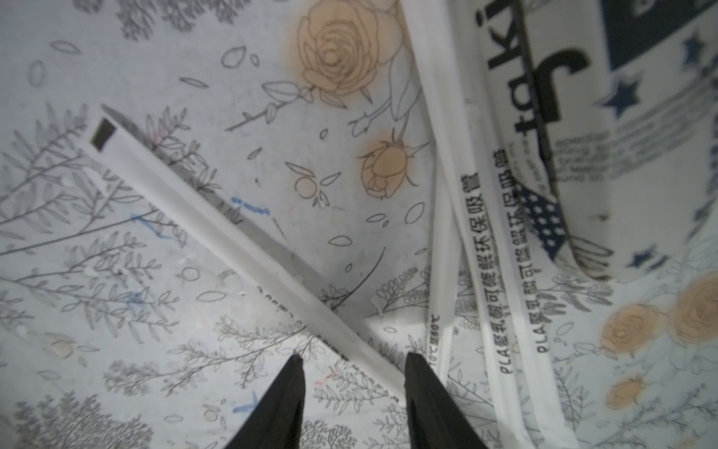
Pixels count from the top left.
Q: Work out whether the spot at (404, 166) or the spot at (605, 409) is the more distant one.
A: the spot at (605, 409)
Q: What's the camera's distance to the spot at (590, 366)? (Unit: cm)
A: approximately 12.7 centimeters
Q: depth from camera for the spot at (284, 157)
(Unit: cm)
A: approximately 9.0 centimeters
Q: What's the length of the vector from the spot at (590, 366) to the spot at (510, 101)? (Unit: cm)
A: approximately 13.6 centimeters
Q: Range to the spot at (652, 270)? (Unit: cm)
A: approximately 8.1 centimeters
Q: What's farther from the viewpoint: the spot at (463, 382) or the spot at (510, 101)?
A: the spot at (463, 382)
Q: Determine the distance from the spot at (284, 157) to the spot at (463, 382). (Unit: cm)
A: approximately 12.7 centimeters
